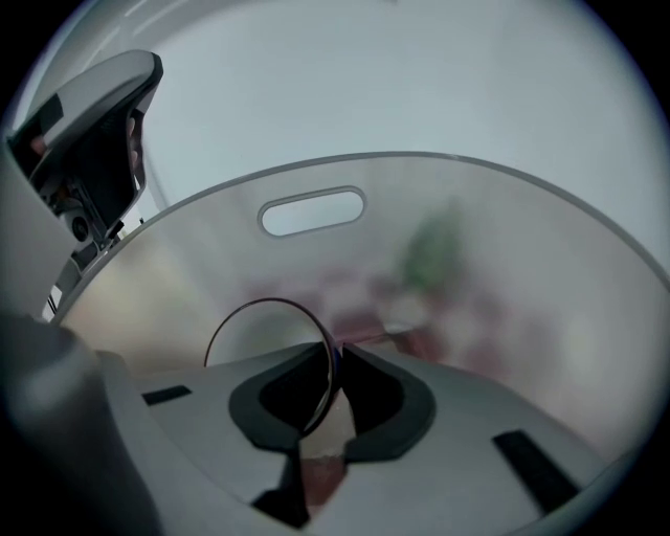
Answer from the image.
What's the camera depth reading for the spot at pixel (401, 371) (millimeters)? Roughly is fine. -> 62 mm
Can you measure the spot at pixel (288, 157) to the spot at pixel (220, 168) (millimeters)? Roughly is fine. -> 226 mm
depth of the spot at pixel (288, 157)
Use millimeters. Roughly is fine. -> 429 mm
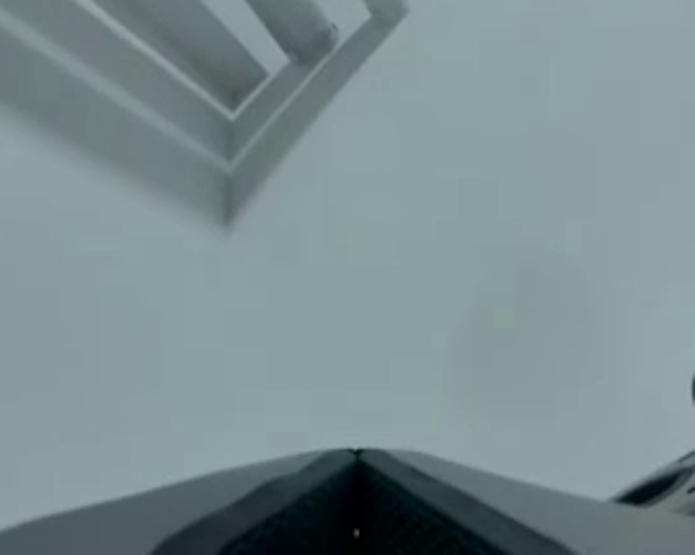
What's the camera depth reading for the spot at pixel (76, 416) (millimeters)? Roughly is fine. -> 476 mm
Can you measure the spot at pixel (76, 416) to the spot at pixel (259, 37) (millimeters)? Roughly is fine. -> 954 mm
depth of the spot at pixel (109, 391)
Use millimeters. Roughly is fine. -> 538 mm
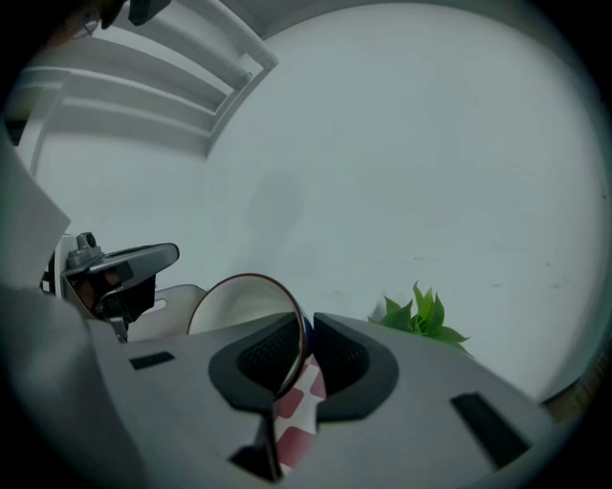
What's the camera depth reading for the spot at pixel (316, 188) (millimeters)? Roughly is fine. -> 432 mm
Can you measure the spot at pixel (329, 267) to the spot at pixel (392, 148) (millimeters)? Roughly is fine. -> 390 mm
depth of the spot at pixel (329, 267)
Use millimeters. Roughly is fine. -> 436 mm
